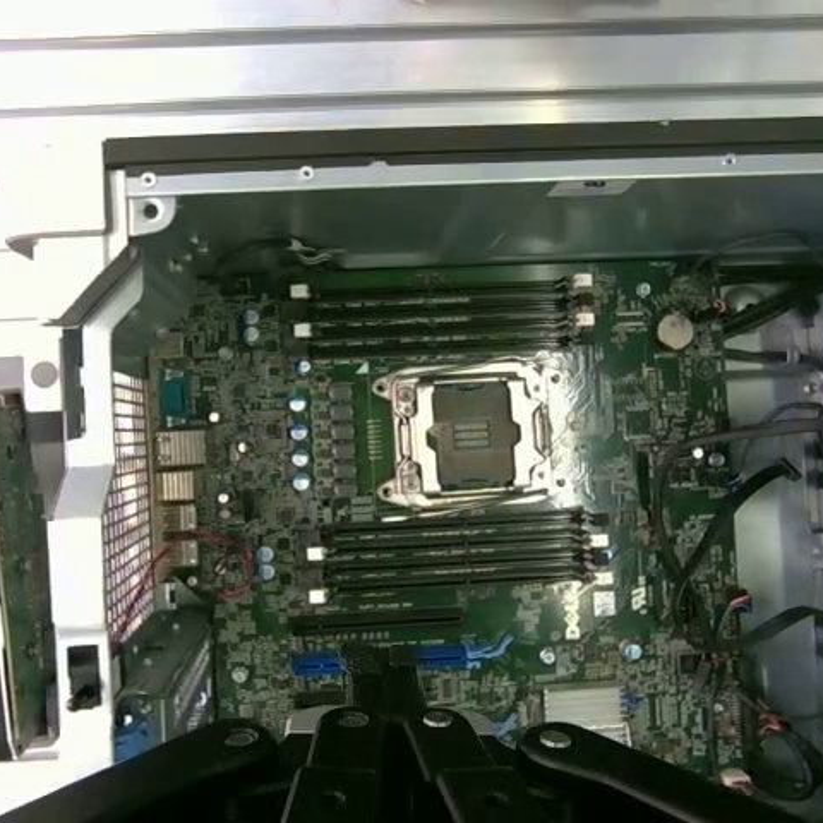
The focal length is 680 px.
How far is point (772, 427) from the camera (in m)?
0.343
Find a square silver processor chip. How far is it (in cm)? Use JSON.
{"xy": [472, 424], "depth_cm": 36.0}
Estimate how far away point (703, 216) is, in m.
0.285
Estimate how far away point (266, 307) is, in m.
0.361
